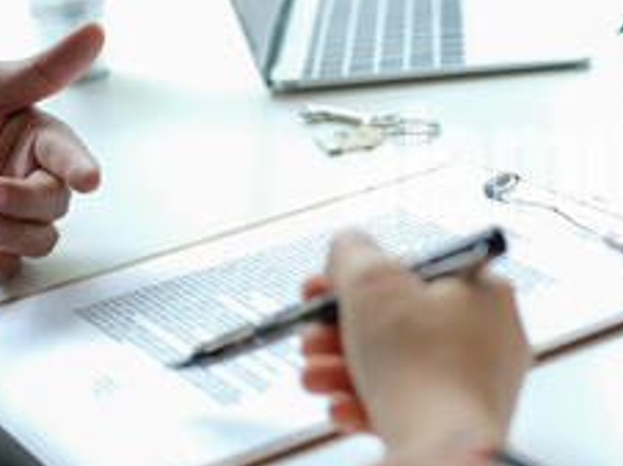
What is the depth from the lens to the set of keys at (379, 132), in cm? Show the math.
Edges: (299, 117), (440, 133)
Actual span across the view ≈ 10.4 cm
Apparent span = √((440 - 299)² + (133 - 117)²) = 142 px
Focal length ≈ 1380 px
Depth = focal length · actual span / apparent span = 1380 · 10.4 / 142 = 101.1 cm
